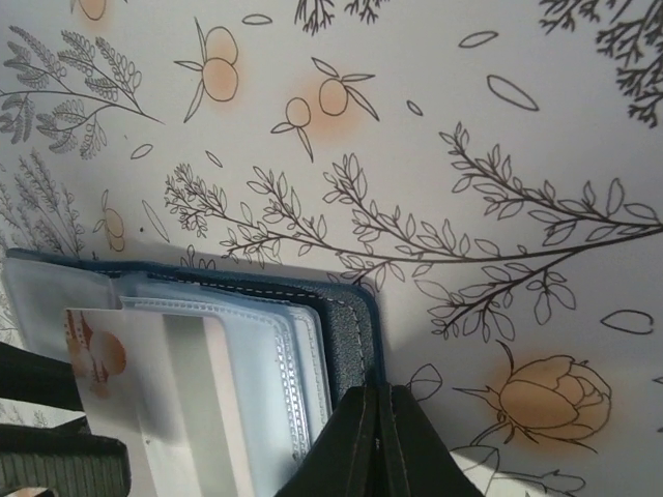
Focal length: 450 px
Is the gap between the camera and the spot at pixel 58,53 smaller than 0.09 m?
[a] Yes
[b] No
b
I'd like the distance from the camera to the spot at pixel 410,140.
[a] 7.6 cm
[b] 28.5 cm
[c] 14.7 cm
a
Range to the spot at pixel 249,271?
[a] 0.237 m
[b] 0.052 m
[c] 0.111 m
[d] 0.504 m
c
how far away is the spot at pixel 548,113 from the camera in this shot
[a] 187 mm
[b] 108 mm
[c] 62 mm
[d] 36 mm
c
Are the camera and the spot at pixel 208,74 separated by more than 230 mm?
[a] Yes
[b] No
b
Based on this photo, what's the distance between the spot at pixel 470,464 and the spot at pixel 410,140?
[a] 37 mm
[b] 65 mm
b
